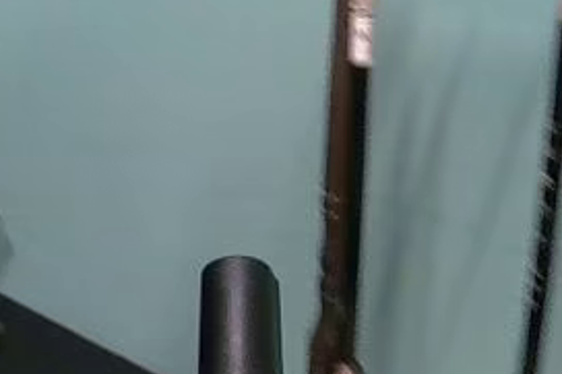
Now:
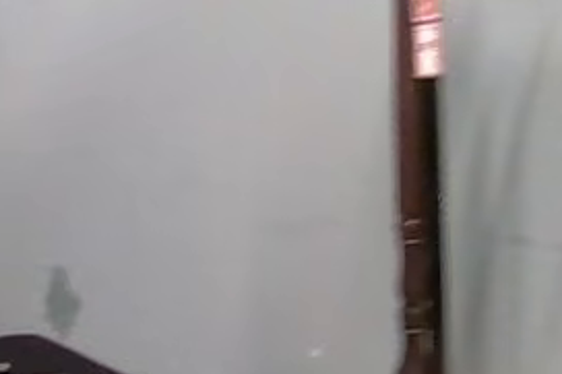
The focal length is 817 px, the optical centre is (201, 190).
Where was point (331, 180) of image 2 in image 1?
[264, 150]
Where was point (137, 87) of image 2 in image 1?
[83, 43]
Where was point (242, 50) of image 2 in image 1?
[188, 17]
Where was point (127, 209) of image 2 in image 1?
[65, 162]
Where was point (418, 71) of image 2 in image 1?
[352, 57]
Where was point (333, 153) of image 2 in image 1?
[267, 124]
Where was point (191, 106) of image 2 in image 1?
[134, 66]
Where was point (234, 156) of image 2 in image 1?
[173, 118]
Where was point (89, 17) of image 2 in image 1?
out of view
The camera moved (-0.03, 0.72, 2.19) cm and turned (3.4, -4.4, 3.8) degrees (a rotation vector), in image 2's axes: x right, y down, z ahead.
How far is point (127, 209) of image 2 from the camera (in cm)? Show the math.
In image 1: (65, 162)
Lens distortion: small
Corrected for the turn = (65, 162) rotated by (-3.4, 4.4, -3.8) degrees = (129, 217)
Parallax in y = 217 - 209 = 8 px, too small to triangulate
Estimated depth ≈ 70.8 cm
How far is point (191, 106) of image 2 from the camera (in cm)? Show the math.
In image 1: (134, 66)
Lens distortion: small
Corrected for the turn = (134, 66) rotated by (-3.4, 4.4, -3.8) degrees = (191, 118)
Parallax in y = 118 - 106 = 12 px
Pixels from centre = 118 - 190 = -72 px
Depth = (focal length × move down - pixels from centre × move ahead) / parallax = (817 × 0.72 - (-72) × 2.19) / 12 = (588.24 - (-157.68)) / 12 = 745.92 / 12 = 62.2 cm
